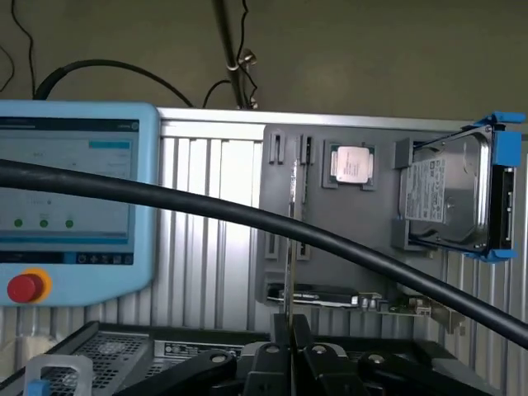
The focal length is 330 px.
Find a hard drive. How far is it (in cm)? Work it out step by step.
Location: (457, 197)
Endpoints: (454, 248), (459, 133)
Apparent size = √((459 - 454)² + (248 - 133)²) = 115 px
Real size ≈ 10.2 cm
Distance = focal length · real size / apparent size = 330 · 10.2 / 115 = 29.3 cm
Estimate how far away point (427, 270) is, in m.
0.401
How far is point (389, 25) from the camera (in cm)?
130.0
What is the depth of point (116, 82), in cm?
126.8
